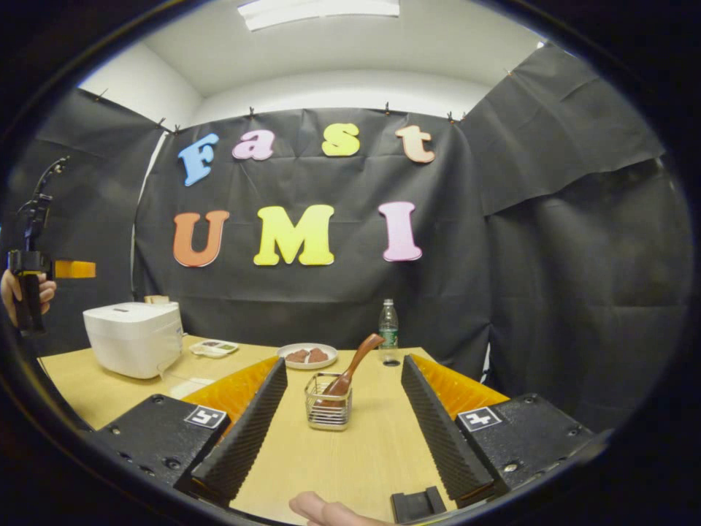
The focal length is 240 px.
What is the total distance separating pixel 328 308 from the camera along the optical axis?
0.975m

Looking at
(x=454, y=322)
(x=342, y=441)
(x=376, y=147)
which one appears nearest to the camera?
(x=342, y=441)

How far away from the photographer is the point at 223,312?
3.065 ft

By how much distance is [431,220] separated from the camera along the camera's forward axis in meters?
1.014

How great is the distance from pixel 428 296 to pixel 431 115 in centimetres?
124.7

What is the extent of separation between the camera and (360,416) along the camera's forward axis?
378 mm

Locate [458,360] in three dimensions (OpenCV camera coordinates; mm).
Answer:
(534, 540, 964)

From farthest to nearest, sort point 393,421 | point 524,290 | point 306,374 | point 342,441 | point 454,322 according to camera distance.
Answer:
point 454,322, point 524,290, point 306,374, point 393,421, point 342,441

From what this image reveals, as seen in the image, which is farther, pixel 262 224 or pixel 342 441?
pixel 262 224

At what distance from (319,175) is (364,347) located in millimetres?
956

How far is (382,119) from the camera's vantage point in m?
1.113

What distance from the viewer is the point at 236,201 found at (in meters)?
1.016

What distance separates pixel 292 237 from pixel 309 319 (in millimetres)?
424

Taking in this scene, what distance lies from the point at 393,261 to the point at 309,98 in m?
1.300

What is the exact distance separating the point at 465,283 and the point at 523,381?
59.5 cm

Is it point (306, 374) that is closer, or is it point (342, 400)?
point (342, 400)

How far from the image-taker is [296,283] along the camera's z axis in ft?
3.263

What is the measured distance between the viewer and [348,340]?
3.159 feet

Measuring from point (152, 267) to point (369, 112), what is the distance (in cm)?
153.1

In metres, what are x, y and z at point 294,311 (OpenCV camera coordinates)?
(-0.242, 0.238, 0.970)

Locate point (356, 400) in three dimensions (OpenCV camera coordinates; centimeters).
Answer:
(1.6, 35.9, 44.9)

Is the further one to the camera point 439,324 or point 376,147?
point 376,147

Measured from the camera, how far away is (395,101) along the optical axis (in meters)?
1.142
